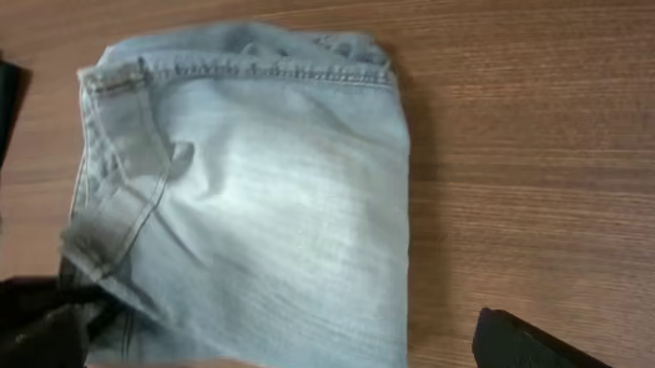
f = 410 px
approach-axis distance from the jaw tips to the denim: 17.1 centimeters.
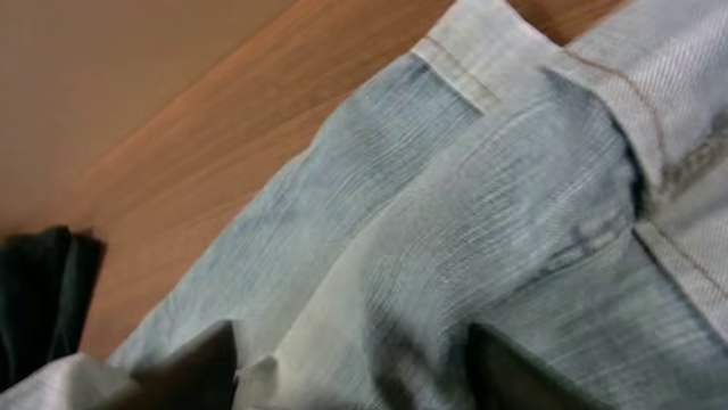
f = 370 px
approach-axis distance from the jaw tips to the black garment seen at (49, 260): 24.0 centimeters.
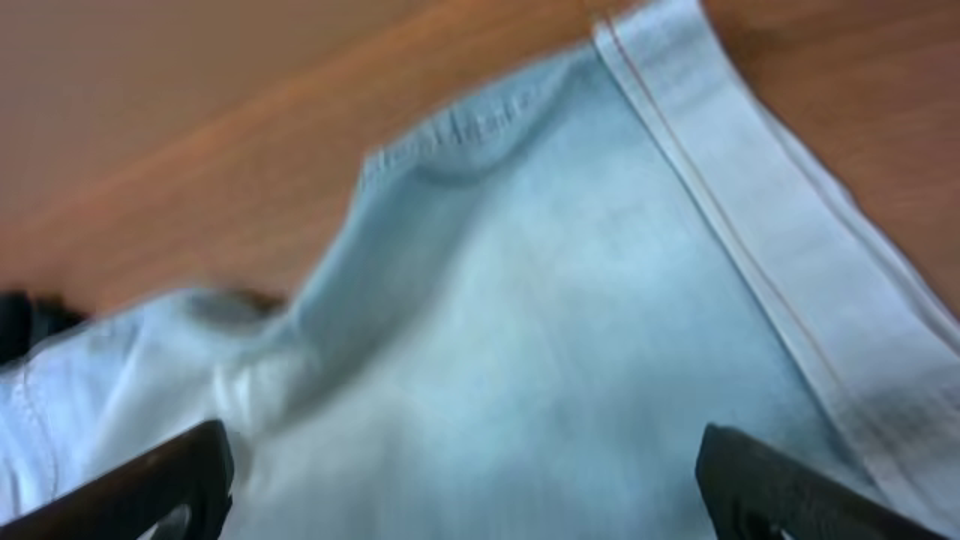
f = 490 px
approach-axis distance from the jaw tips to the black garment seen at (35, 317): 24.4 centimeters.
